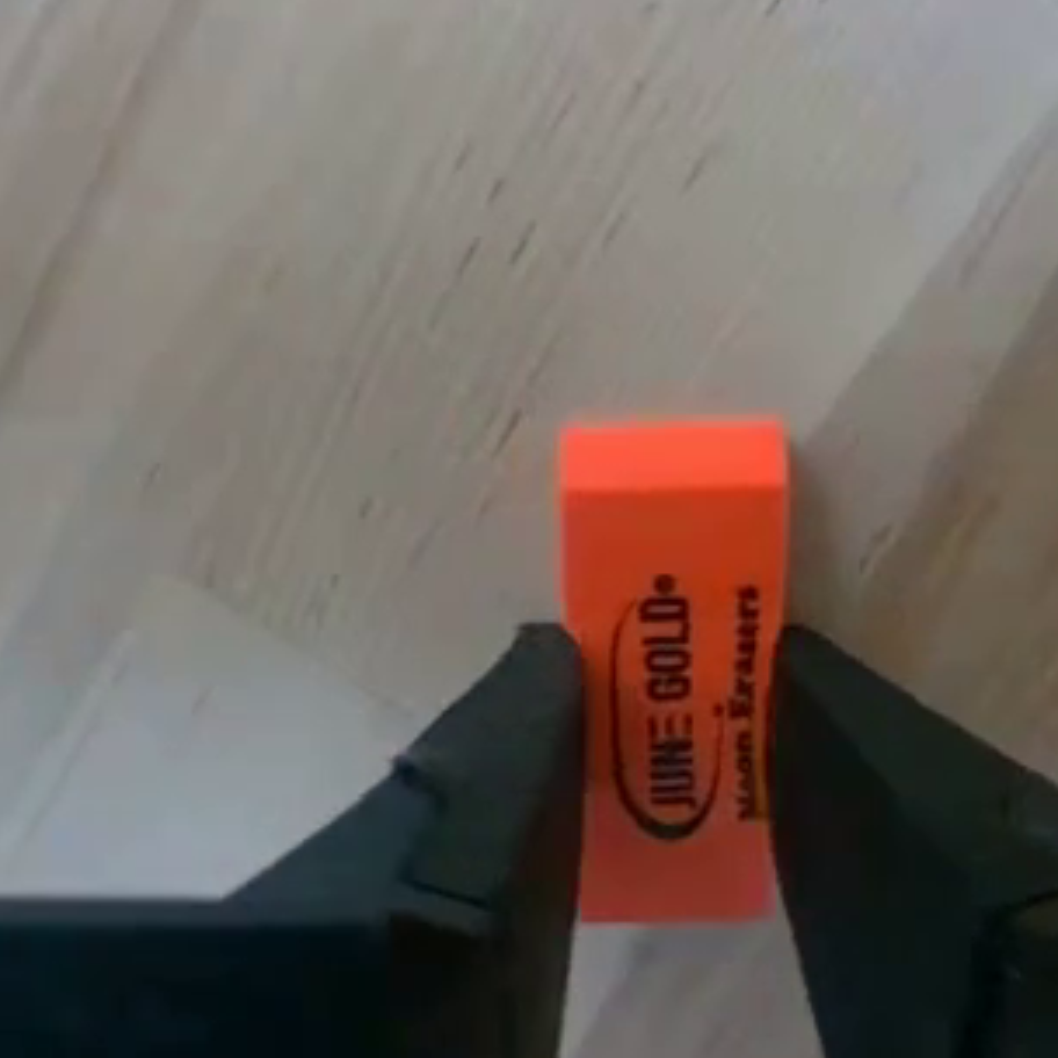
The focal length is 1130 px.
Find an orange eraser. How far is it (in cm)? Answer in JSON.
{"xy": [676, 482], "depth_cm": 9.3}
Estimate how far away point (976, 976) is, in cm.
6.3
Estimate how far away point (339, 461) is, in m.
0.098
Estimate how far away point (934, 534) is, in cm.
9.9
